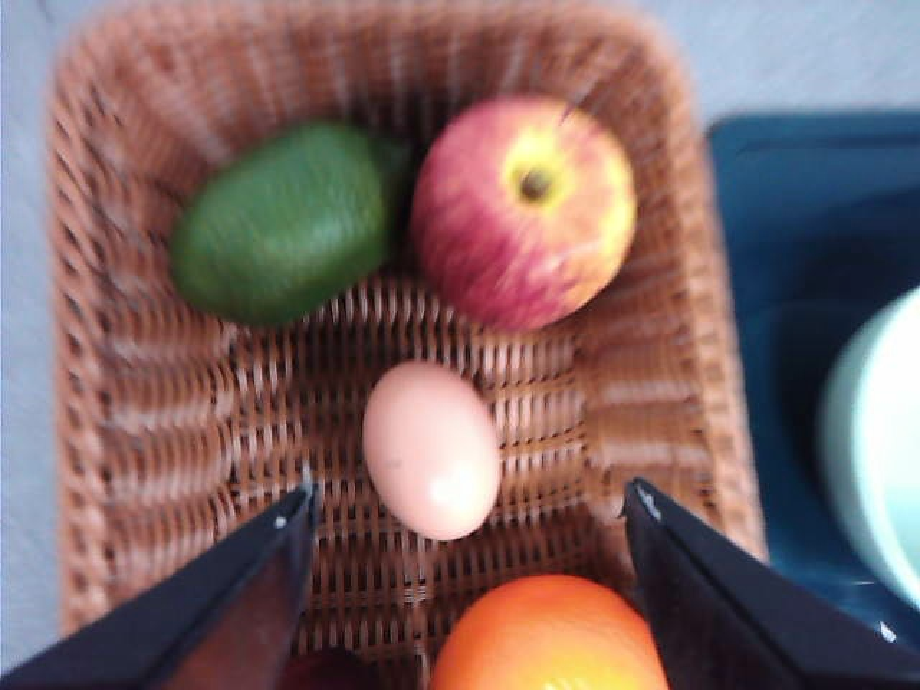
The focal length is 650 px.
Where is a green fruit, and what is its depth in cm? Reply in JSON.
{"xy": [281, 220], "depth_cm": 19.1}
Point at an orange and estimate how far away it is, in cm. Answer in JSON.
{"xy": [545, 638], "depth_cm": 19.0}
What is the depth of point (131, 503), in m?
0.19
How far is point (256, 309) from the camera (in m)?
0.20
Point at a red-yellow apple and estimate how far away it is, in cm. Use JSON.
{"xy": [523, 207], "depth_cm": 18.7}
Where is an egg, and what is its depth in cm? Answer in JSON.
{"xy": [431, 447], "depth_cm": 20.4}
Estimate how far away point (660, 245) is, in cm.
22.1
